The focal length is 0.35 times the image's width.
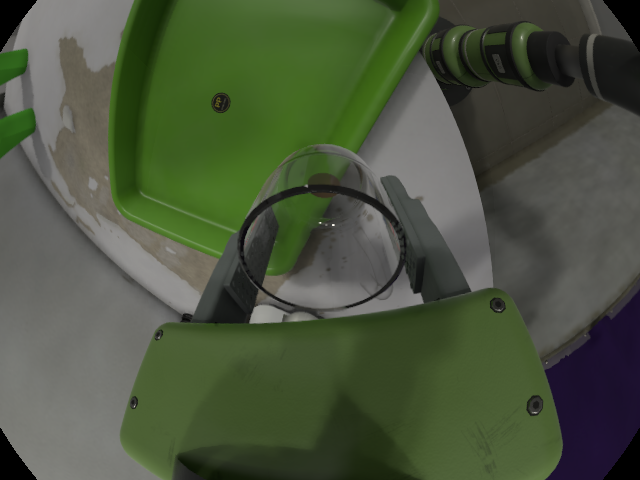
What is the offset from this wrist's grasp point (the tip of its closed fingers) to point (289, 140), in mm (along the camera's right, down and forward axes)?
(-32, -68, 54)

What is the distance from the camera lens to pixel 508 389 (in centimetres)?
2.4

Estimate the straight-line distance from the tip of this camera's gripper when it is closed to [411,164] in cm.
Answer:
12.3

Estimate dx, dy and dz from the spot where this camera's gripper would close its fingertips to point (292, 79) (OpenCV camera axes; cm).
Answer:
(-2.7, -11.4, 1.6)

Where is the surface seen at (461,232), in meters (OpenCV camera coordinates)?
(0.191, -0.010, 0.260)

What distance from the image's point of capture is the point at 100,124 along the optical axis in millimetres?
163

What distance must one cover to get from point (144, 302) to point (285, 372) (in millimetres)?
502

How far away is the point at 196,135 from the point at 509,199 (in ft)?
3.604

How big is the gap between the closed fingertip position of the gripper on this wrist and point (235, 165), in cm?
12.6

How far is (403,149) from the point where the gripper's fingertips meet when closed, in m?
0.116

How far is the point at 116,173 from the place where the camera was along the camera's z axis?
0.179 metres

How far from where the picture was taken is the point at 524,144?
2.542 ft

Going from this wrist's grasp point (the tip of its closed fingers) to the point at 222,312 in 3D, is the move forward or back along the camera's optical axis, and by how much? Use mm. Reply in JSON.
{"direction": "back", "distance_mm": 63}

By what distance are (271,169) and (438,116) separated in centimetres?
17.7

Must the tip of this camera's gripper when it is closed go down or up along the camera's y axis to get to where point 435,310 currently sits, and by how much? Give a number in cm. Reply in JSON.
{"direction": "down", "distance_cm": 4.2}

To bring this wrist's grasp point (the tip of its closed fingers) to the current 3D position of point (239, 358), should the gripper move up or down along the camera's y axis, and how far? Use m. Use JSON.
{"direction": "down", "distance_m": 0.054}

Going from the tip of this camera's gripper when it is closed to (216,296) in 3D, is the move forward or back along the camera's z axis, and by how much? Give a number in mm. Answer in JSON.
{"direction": "back", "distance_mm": 64}

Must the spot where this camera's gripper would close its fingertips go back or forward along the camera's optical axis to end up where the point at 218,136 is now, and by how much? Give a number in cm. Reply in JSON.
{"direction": "forward", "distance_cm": 4.9}

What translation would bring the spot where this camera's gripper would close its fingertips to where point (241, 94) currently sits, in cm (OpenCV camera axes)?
(-7.6, -10.8, 2.3)

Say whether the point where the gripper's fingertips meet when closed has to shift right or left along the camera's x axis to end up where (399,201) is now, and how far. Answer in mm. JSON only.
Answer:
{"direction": "right", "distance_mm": 35}
